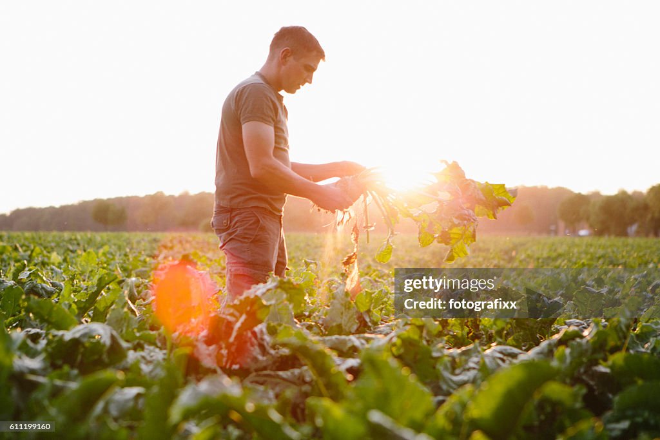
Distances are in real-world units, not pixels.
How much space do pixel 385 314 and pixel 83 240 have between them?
2421 cm

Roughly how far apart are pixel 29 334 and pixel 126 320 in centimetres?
31

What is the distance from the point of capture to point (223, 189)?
3086 mm

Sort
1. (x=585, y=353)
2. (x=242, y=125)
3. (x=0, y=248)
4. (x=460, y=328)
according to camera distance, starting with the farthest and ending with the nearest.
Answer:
(x=0, y=248), (x=242, y=125), (x=460, y=328), (x=585, y=353)

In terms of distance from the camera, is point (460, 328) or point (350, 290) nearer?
point (460, 328)

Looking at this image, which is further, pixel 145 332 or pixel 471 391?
pixel 145 332

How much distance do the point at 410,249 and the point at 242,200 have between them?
77.5 feet

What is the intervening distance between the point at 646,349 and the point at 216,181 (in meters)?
2.59

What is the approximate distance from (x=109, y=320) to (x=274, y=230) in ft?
5.95

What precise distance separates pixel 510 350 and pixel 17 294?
1923mm

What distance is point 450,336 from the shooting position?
1.77 meters

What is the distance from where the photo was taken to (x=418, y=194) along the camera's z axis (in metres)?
2.43

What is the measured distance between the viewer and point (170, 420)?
0.76 metres

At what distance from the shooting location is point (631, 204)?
75812 millimetres

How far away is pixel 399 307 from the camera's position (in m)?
2.14

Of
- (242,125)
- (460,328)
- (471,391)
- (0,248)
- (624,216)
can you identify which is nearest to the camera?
(471,391)

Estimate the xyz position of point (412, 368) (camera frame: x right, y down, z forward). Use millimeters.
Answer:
(232, 421, 1264)

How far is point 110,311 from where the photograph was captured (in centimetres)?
142

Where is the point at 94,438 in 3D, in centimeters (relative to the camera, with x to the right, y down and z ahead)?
(-43, 40, 82)

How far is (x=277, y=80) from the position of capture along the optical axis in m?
3.06

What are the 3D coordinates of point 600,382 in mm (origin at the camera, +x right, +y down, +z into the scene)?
(706, 424, 1168)

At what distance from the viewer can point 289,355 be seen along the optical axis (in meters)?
1.27

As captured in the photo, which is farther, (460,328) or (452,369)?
(460,328)
